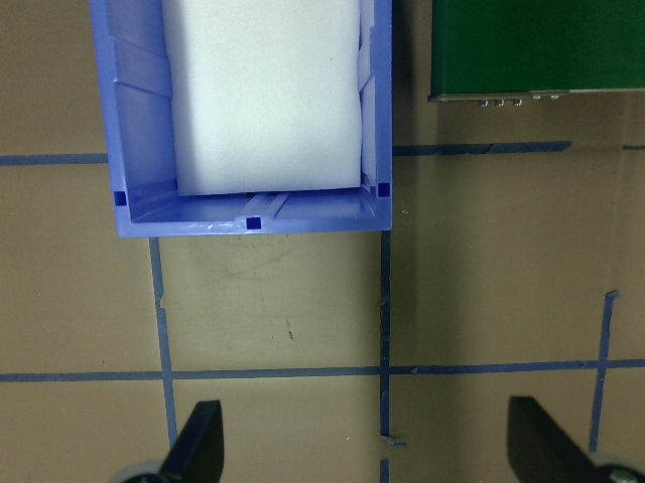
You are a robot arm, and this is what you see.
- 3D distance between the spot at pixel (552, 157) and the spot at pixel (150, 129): 38 cm
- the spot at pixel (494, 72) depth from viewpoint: 38 cm
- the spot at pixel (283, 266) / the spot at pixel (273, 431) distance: 20 cm
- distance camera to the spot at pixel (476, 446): 53 cm
